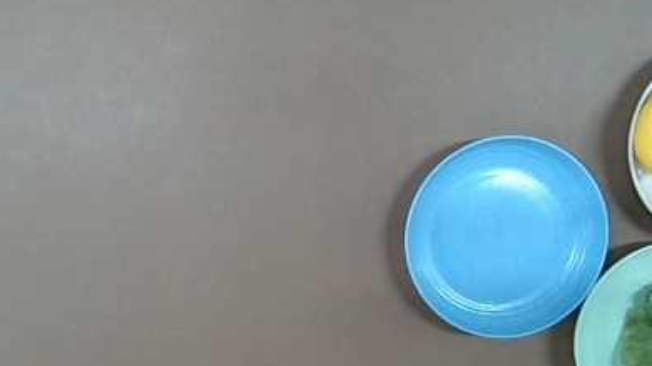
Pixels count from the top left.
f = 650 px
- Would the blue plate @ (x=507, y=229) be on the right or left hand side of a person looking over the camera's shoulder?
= right
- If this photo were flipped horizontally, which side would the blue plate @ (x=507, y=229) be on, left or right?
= left
